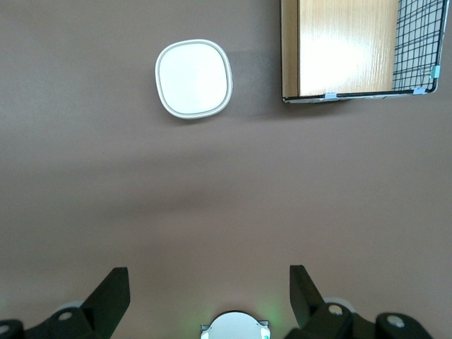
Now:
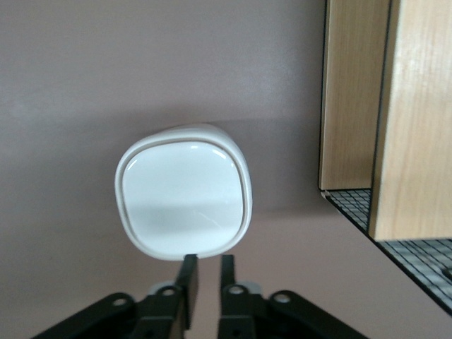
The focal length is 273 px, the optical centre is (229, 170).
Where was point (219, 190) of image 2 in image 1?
[213, 71]
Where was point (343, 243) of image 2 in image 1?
[302, 140]
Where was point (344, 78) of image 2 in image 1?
[293, 21]
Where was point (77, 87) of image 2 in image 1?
[125, 32]
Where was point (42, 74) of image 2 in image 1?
[104, 23]
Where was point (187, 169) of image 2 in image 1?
[195, 58]
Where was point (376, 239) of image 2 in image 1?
[300, 94]
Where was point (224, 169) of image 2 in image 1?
[215, 59]
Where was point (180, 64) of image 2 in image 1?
[190, 16]
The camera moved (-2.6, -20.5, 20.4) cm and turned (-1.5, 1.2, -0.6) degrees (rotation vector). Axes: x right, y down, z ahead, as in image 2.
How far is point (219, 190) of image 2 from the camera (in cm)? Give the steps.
Match in image 1: (213, 71)
Lens distortion: small
With the camera's turn undone = (213, 71) rotated by (1.5, -1.2, 0.6) degrees = (208, 62)
Parallax in y = 62 - 190 = -128 px
Pixels from centre = 62 - 170 = -108 px
Depth = (focal length * move down - pixels from centre * move ahead) / parallax = (273 * (-20.5) - (-108) * 20.4) / (-128) = (-5596.5 - (-2203.2)) / (-128) = -3393.3 / (-128) = 26.5 cm
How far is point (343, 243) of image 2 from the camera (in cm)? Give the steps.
Match in image 1: (302, 140)
Lens distortion: small
With the camera's turn undone = (302, 140) rotated by (1.5, -1.2, 0.6) degrees = (296, 134)
Parallax in y = 134 - 243 = -109 px
Pixels from centre = 134 - 170 = -36 px
Depth = (focal length * move down - pixels from centre * move ahead) / parallax = (273 * (-20.5) - (-36) * 20.4) / (-109) = (-5596.5 - (-734.4)) / (-109) = -4862.1 / (-109) = 44.6 cm
